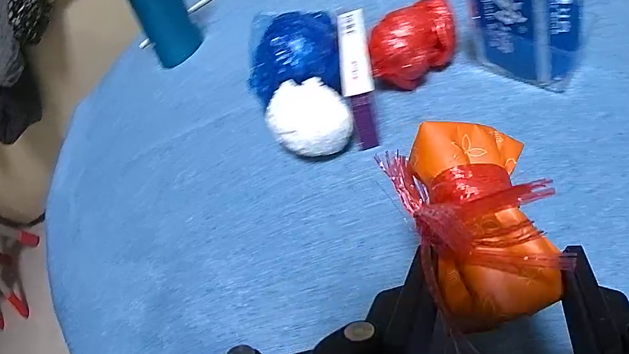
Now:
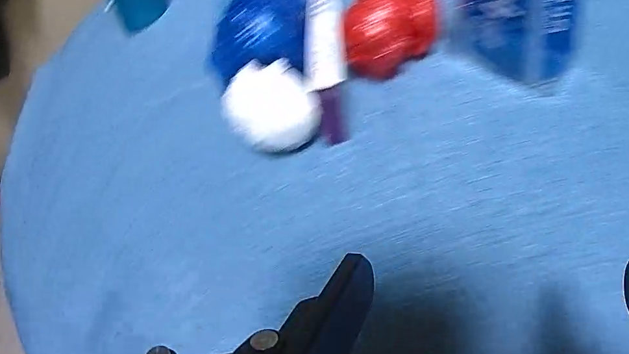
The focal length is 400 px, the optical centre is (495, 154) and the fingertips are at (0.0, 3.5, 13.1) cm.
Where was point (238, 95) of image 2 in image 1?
[281, 108]
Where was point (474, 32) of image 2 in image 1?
[491, 39]
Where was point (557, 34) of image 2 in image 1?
[561, 34]
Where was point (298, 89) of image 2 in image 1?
[336, 99]
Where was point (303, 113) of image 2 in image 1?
[341, 120]
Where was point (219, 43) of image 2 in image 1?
[257, 67]
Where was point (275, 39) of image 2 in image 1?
[309, 59]
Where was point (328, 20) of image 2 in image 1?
[358, 38]
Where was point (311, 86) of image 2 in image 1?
[348, 95]
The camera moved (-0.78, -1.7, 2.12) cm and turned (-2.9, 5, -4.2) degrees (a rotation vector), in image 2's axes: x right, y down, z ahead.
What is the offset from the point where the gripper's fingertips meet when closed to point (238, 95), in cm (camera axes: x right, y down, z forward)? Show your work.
Match in image 1: (281, 108)
Lens distortion: large, but it mostly cancels out here
With the camera's turn undone = (281, 108) rotated by (2.9, -5, 4.2) degrees = (237, 66)
Shift in y = 66 - 95 = -29 px
Pixels from centre = 66 - 154 = -88 px
Depth = (focal length * move down - pixels from centre * move ahead) / shift = (400 * (-1.7) - (-88) * 2.12) / (-29) = (-680 - (-186.56)) / (-29) = -493.44 / (-29) = 17.0 cm
Right of the camera ≈ -13.0 cm
Down from the camera ≈ -2.9 cm
Offset = (right, down, depth) - fingertips = (-13.0, -2.9, 17.0) - (0.0, 3.5, 13.1) = (-13.0, -6.4, 3.9) cm
If I closed now, would that point be between the fingertips? no
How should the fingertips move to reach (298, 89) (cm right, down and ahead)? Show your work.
Match in image 1: (336, 99)
Lens distortion: large, but it mostly cancels out here
With the camera's turn undone = (336, 99) rotated by (2.9, -5, 4.2) degrees = (298, 62)
Shift in y = 62 - 89 = -27 px
Pixels from centre = 62 - 154 = -92 px
Depth = (focal length * move down - pixels from centre * move ahead) / shift = (400 * (-1.7) - (-92) * 2.12) / (-27) = (-680 - (-195.04)) / (-27) = -484.96 / (-27) = 18.0 cm
Right of the camera ≈ -9.9 cm
Down from the camera ≈ -3.2 cm
Offset = (right, down, depth) - fingertips = (-9.9, -3.2, 18.0) - (0.0, 3.5, 13.1) = (-9.9, -6.7, 4.9) cm
If I closed now, would that point be between the fingertips? no
